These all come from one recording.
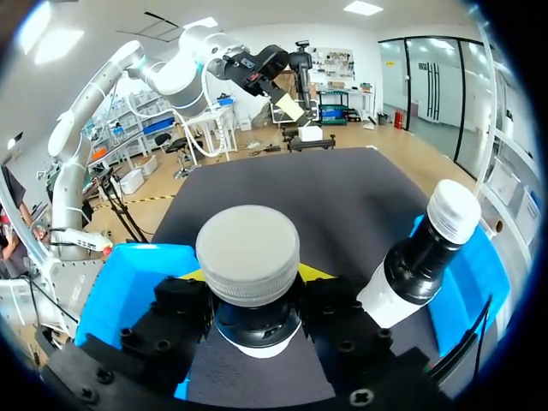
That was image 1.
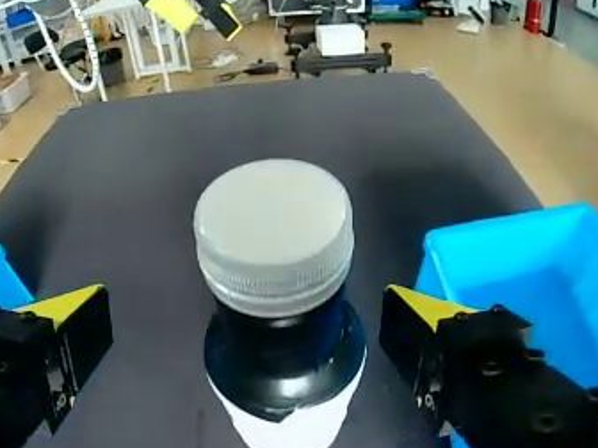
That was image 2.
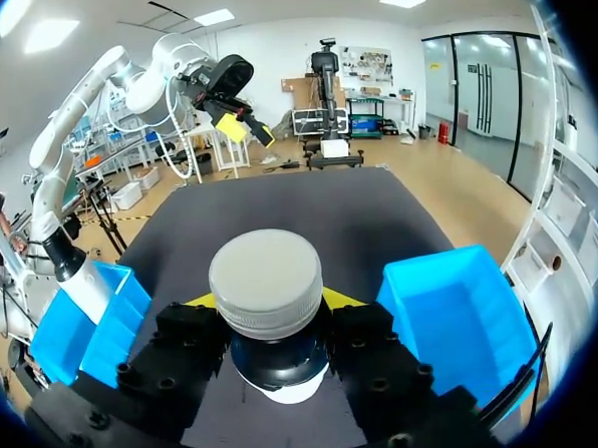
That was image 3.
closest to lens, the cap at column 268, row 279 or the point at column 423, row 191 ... the cap at column 268, row 279
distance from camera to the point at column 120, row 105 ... 282cm
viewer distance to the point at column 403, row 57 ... 296cm
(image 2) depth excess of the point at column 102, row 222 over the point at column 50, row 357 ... 30cm
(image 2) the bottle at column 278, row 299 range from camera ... 9cm
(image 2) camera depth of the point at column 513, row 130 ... 182cm
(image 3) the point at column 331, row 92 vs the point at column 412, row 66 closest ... the point at column 331, row 92
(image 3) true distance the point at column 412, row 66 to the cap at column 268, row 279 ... 508cm
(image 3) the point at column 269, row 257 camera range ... 8cm
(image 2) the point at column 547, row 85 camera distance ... 220cm
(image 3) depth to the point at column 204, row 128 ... 187cm
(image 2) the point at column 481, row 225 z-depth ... 25cm
